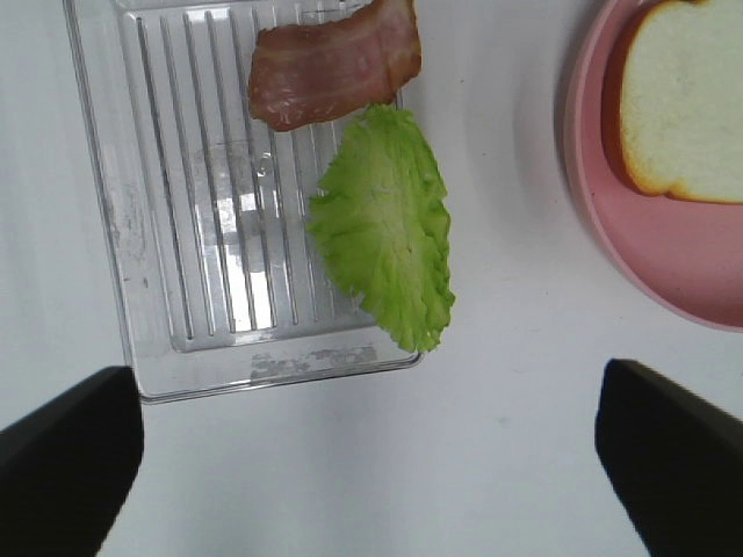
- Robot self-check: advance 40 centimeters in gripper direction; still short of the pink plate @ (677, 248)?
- no
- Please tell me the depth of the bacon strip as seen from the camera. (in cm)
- approximately 28.1 centimeters
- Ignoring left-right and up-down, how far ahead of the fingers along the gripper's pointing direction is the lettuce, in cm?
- approximately 16.5 centimeters
